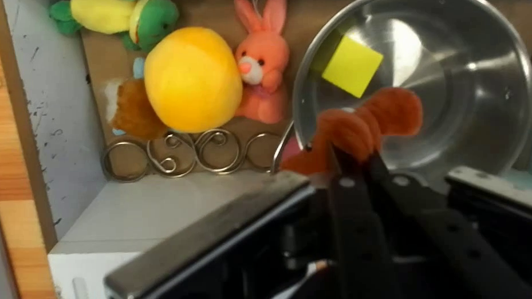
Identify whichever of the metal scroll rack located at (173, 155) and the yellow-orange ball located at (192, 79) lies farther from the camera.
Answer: metal scroll rack
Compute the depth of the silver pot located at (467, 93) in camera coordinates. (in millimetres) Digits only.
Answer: 289
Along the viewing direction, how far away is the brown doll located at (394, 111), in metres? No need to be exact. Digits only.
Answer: 0.17
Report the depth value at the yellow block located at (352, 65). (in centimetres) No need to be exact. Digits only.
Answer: 25
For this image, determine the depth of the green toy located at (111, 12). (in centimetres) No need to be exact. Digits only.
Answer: 26
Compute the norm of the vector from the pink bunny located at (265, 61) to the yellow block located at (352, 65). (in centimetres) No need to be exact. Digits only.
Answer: 5
